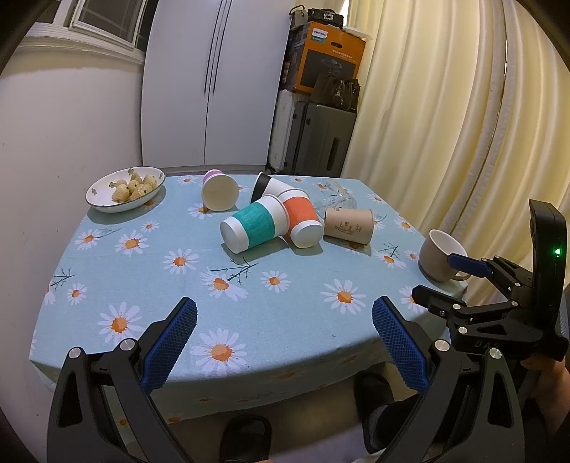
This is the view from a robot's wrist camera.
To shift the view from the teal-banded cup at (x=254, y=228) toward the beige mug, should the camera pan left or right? right
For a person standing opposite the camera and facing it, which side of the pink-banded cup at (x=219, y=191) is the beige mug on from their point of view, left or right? left
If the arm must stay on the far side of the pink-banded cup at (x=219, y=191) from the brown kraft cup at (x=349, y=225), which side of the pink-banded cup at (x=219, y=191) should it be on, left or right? left
